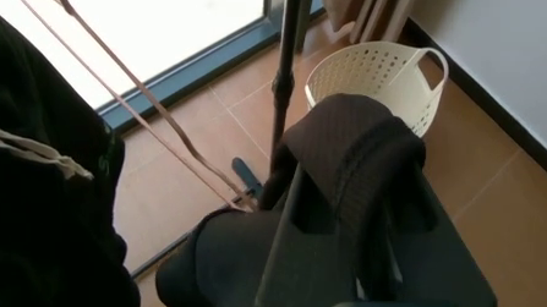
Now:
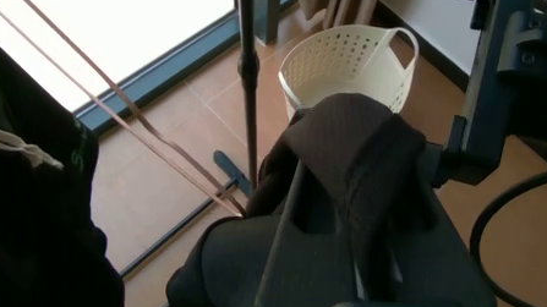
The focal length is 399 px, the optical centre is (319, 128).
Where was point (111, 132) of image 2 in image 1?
[132, 132]
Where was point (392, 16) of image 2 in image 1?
[421, 35]
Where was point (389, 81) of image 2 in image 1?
[415, 101]
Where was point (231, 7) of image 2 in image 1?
[260, 15]
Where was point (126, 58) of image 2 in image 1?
[154, 57]
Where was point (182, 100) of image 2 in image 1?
[205, 104]
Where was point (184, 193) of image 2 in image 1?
[200, 197]
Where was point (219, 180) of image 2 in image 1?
[238, 186]
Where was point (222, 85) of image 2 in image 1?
[245, 92]
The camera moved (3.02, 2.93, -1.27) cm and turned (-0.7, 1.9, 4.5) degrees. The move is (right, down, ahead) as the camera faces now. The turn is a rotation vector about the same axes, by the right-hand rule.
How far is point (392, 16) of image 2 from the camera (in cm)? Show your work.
In image 1: (421, 35)
Lens distortion: small
Without the rotation = (421, 35) rotated by (0.7, -1.9, -4.5) degrees = (400, 23)
Shift in x = 400 - 392 = 8 px, too small to triangulate
Depth: about 169.5 cm
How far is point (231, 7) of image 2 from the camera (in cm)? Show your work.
In image 1: (260, 15)
Lens distortion: small
Without the rotation = (260, 15) rotated by (0.7, -1.9, -4.5) degrees = (237, 15)
Shift in y = 15 - 7 = 8 px, too small to triangulate
Depth: about 165.0 cm
